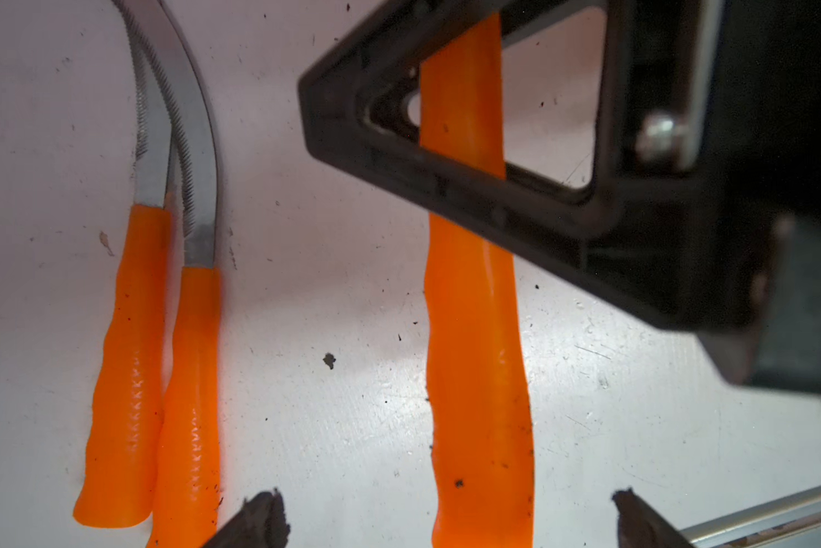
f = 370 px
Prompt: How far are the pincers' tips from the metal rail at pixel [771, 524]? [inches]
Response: 9.9 in, roughly.

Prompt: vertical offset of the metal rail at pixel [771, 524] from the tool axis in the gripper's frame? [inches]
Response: It's 4.9 in down.

